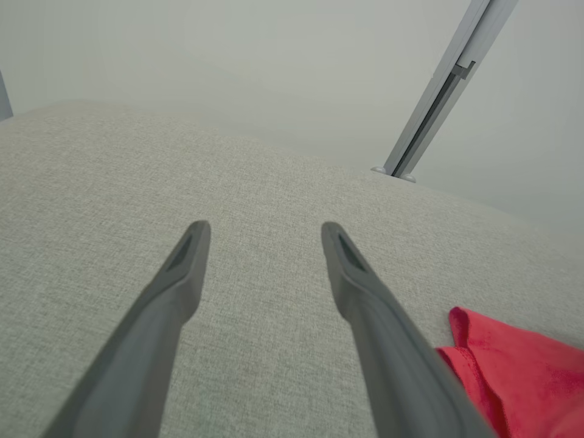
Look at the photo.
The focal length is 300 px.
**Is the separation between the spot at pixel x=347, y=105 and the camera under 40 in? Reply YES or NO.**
YES

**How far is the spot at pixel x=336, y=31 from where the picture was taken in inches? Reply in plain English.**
Close to 21.8 in.

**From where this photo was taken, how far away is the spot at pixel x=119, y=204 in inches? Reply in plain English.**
Roughly 9.5 in.

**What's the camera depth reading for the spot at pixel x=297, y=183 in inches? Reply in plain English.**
Approximately 13.2 in.

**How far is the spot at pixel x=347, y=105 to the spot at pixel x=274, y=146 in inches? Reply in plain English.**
It comes to 12.2 in.

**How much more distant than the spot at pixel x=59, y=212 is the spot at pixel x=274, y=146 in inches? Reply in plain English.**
Around 7.4 in, I think.

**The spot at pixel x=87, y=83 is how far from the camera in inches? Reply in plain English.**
Estimated at 25.9 in.

